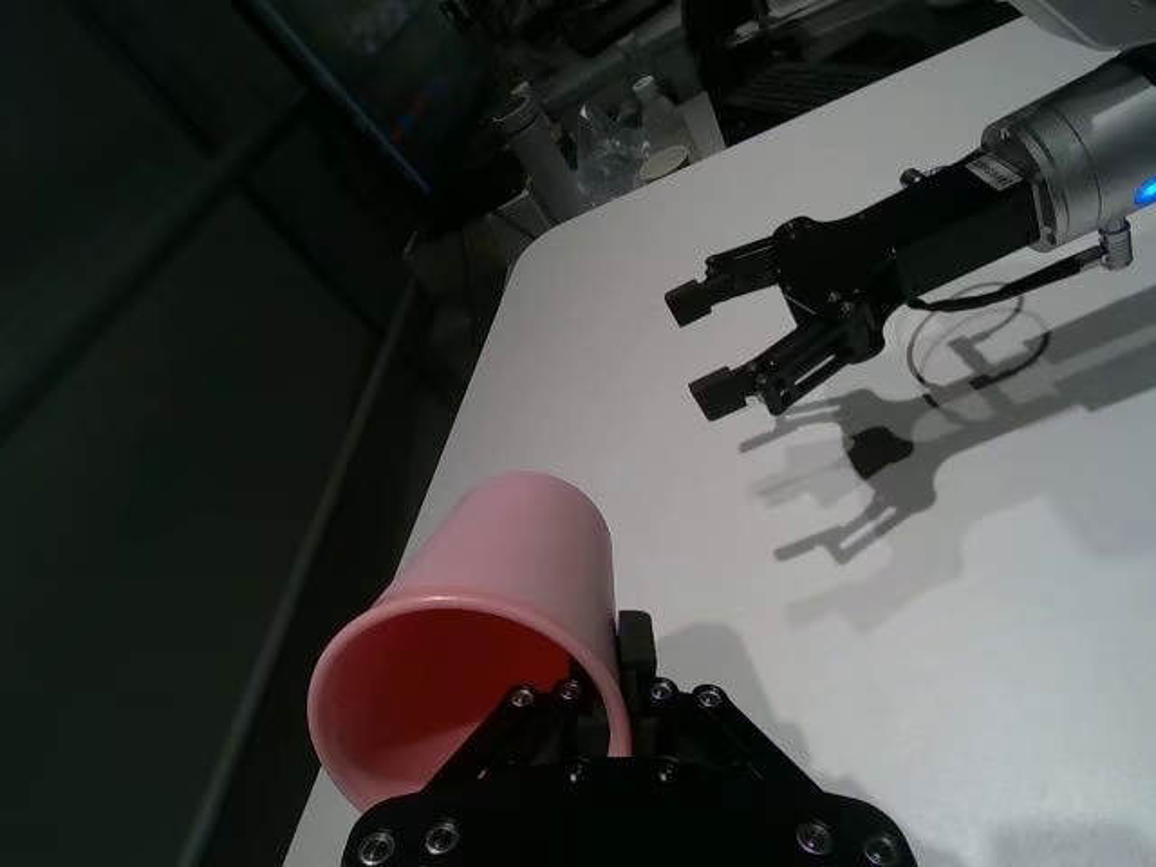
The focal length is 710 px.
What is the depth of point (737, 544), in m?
0.382
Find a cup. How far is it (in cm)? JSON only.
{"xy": [503, 600], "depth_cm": 13.8}
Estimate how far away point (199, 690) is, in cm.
88.0
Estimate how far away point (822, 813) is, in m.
0.101
